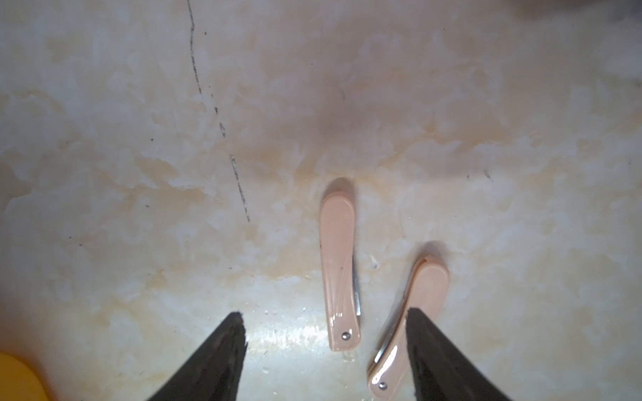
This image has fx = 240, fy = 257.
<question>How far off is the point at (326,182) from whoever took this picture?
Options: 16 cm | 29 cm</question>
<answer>16 cm</answer>
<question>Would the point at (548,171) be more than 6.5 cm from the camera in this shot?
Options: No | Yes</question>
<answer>Yes</answer>
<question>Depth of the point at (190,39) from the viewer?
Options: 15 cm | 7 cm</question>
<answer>15 cm</answer>
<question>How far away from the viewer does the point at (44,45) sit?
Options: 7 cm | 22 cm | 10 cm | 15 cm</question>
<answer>15 cm</answer>
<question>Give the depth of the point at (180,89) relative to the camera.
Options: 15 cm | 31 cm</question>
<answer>15 cm</answer>
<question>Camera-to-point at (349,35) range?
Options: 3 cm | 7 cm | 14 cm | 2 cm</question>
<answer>14 cm</answer>
